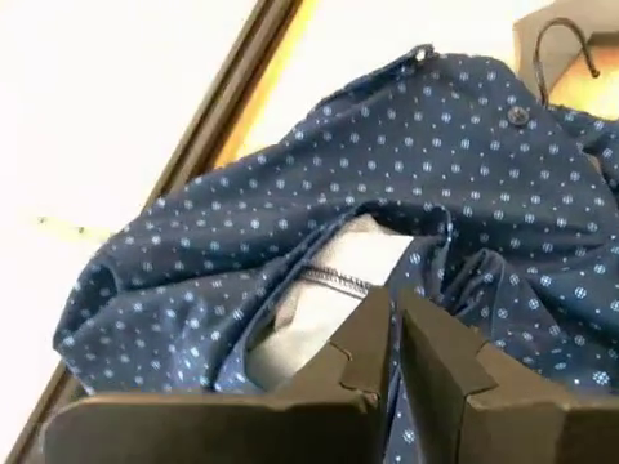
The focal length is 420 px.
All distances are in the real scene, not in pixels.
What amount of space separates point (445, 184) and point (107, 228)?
0.736 feet

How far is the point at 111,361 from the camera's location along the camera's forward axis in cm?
25.0

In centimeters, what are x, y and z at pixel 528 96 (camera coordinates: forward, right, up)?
(22.6, 12.4, 7.7)

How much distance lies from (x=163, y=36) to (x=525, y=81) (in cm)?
26.3

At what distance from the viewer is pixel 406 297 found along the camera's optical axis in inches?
3.82

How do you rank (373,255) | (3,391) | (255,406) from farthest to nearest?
(3,391)
(373,255)
(255,406)

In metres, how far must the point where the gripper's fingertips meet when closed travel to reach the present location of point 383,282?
0.089

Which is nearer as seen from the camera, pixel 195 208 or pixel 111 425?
pixel 111 425

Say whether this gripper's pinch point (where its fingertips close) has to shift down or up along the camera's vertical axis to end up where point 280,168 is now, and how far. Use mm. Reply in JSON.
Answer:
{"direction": "up", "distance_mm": 57}

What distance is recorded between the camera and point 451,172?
228 mm

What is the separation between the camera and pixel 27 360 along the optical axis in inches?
11.28

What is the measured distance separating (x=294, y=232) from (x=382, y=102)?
0.302 feet

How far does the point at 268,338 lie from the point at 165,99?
19.6cm

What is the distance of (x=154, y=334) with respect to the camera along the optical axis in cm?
23.9

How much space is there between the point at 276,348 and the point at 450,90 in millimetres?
172

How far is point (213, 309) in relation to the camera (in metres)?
0.221

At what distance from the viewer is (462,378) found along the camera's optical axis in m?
0.060

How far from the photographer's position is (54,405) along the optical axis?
273 mm

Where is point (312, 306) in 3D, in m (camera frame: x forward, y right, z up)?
(0.206, 0.002, -0.036)

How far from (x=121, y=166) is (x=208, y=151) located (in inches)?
2.55

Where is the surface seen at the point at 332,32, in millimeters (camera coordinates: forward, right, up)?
(298, 17, 142)

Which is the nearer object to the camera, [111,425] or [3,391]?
[111,425]

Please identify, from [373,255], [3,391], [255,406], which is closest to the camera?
[255,406]

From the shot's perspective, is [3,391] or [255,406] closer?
[255,406]

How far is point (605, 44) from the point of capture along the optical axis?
257 mm

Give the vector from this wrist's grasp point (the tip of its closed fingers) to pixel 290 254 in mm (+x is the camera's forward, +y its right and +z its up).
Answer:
(115, -30, 8)

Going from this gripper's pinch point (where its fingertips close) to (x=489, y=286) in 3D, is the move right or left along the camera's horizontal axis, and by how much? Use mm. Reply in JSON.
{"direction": "right", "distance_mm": 69}
